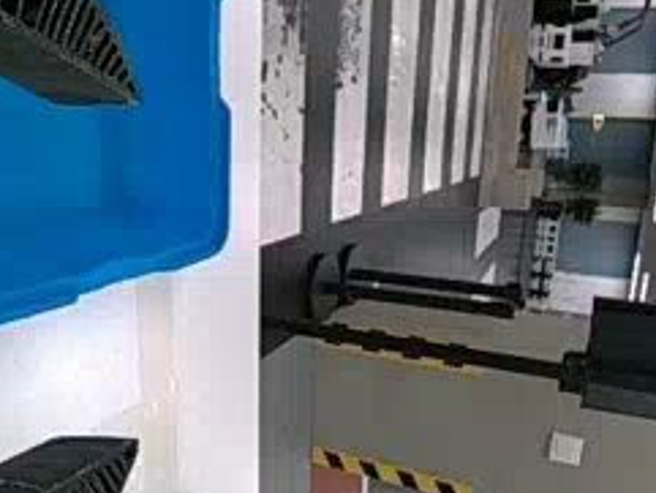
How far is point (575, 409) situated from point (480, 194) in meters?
4.589

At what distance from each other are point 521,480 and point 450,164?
10.202 feet

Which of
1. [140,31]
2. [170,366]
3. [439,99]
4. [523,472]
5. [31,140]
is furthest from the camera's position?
[439,99]

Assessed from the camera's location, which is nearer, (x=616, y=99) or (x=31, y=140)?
(x=31, y=140)

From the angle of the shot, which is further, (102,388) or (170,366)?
(170,366)

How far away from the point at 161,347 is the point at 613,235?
11692 mm

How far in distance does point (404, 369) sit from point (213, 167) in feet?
7.504

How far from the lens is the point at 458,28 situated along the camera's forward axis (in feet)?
15.297

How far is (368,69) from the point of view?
3037 mm

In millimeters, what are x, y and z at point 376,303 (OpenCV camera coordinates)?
(254, 297, 3017)

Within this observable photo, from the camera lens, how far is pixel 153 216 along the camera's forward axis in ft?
1.569

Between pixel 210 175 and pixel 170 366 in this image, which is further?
pixel 170 366

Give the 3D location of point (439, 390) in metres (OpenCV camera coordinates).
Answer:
(0.496, 0.643, 2.573)

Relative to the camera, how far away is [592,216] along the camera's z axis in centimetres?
1094.9

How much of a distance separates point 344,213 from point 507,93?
4.783 metres

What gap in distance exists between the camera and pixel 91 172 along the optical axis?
45.4 cm

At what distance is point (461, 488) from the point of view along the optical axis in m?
2.584

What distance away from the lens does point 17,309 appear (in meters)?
0.312

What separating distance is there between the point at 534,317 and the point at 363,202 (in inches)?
42.39

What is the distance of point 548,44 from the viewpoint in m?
8.662

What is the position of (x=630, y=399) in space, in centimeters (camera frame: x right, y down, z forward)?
(86.9, 43.9, 163.6)

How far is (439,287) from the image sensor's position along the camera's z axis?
275.5cm

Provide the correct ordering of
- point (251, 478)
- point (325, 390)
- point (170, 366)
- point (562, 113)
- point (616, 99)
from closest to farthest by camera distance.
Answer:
point (170, 366)
point (251, 478)
point (325, 390)
point (562, 113)
point (616, 99)
